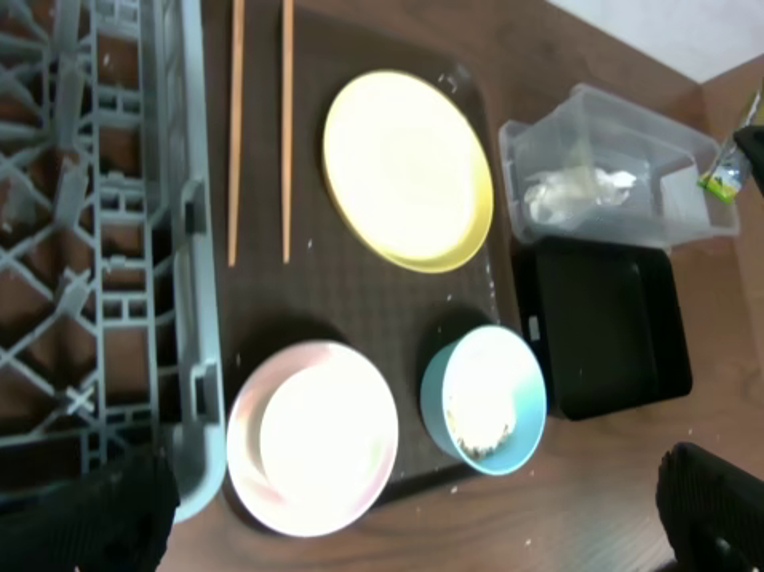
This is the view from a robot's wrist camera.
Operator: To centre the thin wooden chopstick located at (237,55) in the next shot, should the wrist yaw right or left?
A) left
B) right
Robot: A)
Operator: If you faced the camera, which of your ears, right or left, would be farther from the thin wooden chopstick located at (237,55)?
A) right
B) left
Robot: B)
